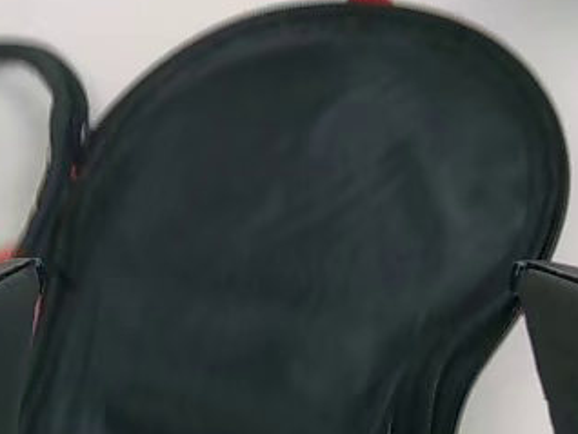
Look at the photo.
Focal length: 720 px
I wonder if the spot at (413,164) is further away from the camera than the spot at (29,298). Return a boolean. True
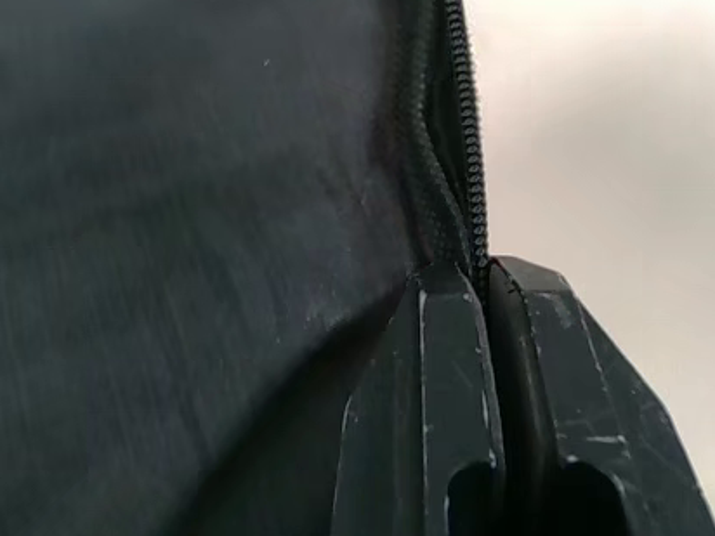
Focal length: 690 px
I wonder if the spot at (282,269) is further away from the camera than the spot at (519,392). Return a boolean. True
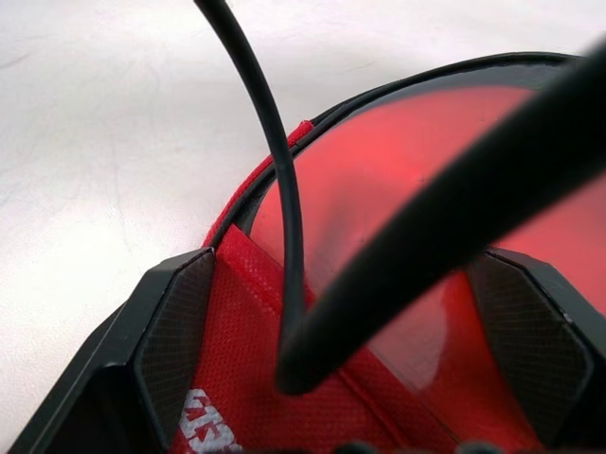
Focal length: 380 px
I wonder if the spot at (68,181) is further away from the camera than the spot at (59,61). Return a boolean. False
